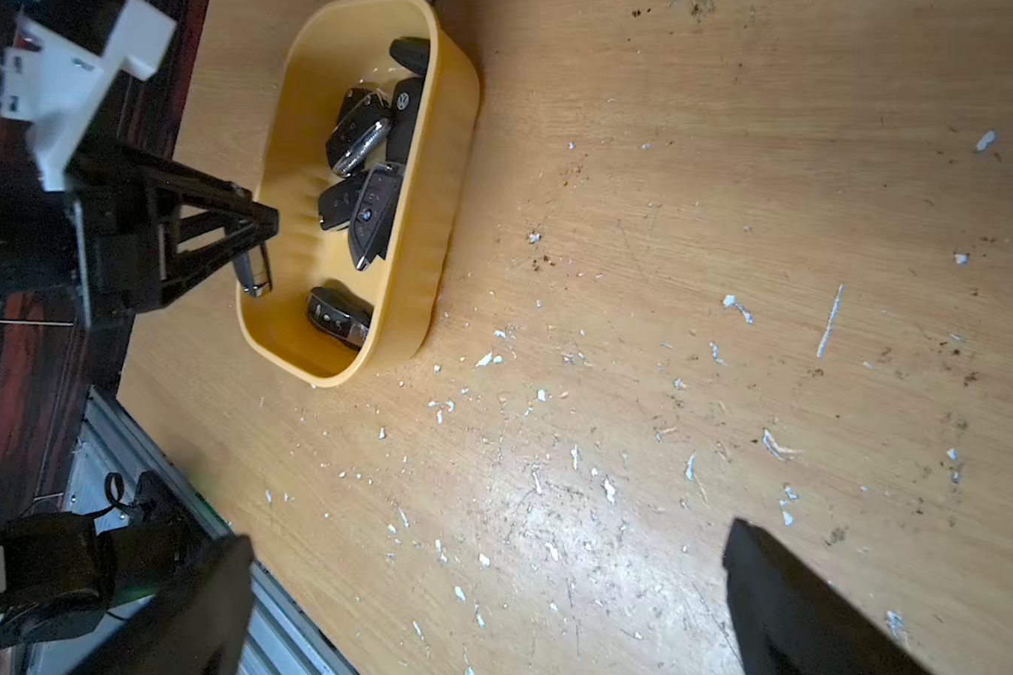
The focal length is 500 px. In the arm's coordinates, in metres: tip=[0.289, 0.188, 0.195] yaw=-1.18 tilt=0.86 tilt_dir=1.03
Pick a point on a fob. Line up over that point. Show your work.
Fob: at (371, 225)
Going straight down, the gripper lands at: (697, 447)
Offset right in the image ≈ -0.206 m
Offset up in the image ≈ 0.132 m
Image right, in the arm's axes = (cos(yaw), sin(yaw)) = (cos(-1.18), sin(-1.18)) = (0.381, -0.925)
Image up, in the arm's axes = (-sin(yaw), cos(yaw)) = (0.925, 0.381)
Move = offset right · image right + offset up · image up = -0.206 · (0.381, -0.925) + 0.132 · (0.925, 0.381) = (0.044, 0.241) m
Goal = tip + move = (0.289, 0.188) + (0.044, 0.241) = (0.333, 0.429) m
Distance to move = √(0.044² + 0.241²) = 0.245 m
Lined up already (within 0.02 m)? 0.245 ≥ 0.02, so no
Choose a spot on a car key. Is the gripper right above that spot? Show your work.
Car key: at (361, 128)
Going straight down, the gripper lands at: (697, 447)
Offset right in the image ≈ -0.219 m
Offset up in the image ≈ 0.205 m
Image right, in the arm's axes = (cos(yaw), sin(yaw)) = (cos(-1.18), sin(-1.18)) = (0.381, -0.925)
Image up, in the arm's axes = (-sin(yaw), cos(yaw)) = (0.925, 0.381)
Move = offset right · image right + offset up · image up = -0.219 · (0.381, -0.925) + 0.205 · (0.925, 0.381) = (0.106, 0.281) m
Goal = tip + move = (0.289, 0.188) + (0.106, 0.281) = (0.395, 0.469) m
Distance to move = √(0.106² + 0.281²) = 0.300 m
Lined up (within 0.02 m)? 0.300 ≥ 0.02, so no
